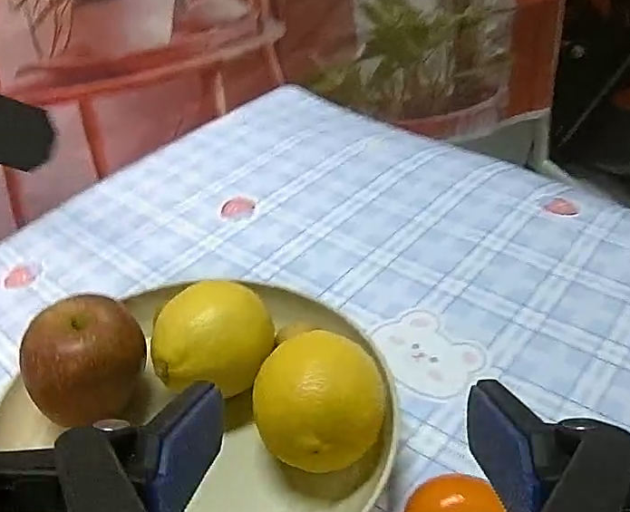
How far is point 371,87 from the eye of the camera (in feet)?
3.338

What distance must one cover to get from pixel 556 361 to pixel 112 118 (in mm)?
735

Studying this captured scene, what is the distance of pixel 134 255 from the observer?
1.443 feet

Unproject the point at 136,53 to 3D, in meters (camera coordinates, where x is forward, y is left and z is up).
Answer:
(0.858, 0.240, 0.268)

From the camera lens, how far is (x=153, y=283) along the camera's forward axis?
1.357ft

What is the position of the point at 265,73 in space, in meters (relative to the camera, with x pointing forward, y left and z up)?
(0.946, 0.072, 0.260)

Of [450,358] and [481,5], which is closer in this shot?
[450,358]

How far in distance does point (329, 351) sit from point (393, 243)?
160mm

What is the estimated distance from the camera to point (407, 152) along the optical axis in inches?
20.43

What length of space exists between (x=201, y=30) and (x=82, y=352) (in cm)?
67.9

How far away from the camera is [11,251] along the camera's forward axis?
0.459 m

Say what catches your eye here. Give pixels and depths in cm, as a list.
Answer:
- apple (82, 372): 29.0 cm

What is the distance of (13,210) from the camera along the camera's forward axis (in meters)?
0.901

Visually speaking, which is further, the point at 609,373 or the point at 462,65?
the point at 462,65

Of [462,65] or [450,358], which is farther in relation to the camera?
[462,65]

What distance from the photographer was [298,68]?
0.961 metres

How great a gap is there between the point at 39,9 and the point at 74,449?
2.718 ft

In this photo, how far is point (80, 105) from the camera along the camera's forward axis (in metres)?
0.865
